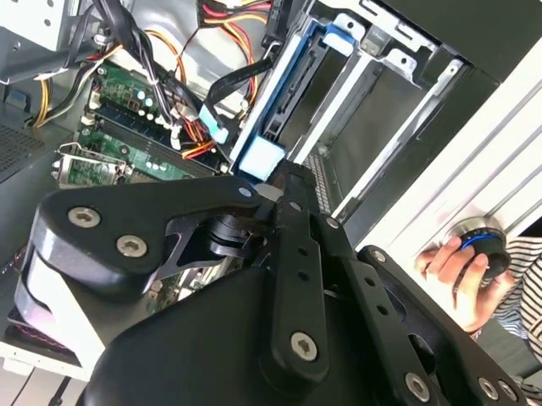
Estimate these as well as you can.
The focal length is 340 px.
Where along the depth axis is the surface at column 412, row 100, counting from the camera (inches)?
8.9
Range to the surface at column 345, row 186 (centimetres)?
29.1
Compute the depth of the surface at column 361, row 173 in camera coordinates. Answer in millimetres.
275
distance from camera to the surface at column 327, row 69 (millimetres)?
193
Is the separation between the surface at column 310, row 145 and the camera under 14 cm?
Nope.
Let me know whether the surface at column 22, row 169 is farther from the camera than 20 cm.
Yep.
